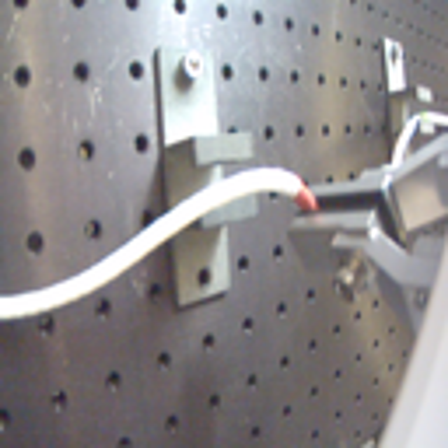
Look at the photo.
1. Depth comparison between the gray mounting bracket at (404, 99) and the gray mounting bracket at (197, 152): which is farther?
That would be the gray mounting bracket at (404, 99).
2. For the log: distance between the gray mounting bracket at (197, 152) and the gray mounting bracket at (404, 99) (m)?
Approximately 0.199 metres.
